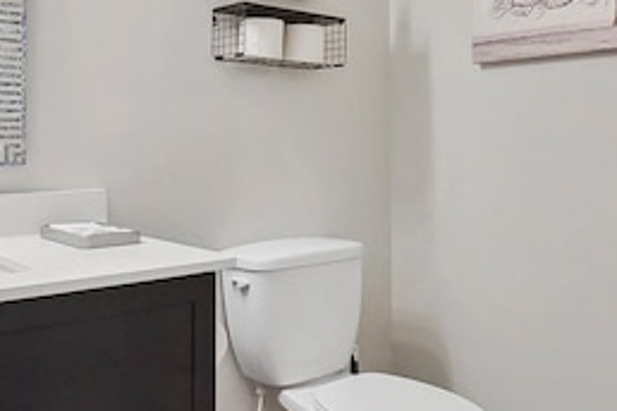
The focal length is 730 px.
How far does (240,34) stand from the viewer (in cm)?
206

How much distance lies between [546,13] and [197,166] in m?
1.09

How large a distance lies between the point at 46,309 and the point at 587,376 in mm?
1538

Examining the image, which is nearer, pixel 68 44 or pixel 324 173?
pixel 68 44

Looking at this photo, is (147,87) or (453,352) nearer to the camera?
(147,87)

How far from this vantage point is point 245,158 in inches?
85.6

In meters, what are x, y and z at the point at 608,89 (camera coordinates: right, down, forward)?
(0.81, -0.32, 1.99)

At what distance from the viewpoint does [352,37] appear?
2457 millimetres

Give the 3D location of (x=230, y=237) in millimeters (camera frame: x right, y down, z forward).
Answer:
(-230, 84, 2157)

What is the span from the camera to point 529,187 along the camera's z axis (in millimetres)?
2206

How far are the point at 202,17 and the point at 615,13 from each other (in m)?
1.13

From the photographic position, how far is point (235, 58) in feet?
6.74

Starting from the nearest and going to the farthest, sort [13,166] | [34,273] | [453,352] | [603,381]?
1. [34,273]
2. [13,166]
3. [603,381]
4. [453,352]

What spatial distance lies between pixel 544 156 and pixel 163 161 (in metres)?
1.10

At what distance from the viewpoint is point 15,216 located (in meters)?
1.66

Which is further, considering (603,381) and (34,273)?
(603,381)

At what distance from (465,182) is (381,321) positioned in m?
0.59

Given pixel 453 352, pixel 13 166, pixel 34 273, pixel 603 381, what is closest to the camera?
pixel 34 273

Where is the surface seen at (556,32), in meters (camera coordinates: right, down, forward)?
(0.70, -0.50, 2.06)

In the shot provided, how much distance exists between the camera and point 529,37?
2119 millimetres

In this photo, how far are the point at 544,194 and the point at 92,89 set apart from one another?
4.30ft

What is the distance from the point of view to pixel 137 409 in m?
1.34

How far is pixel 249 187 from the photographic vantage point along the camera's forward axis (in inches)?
86.3
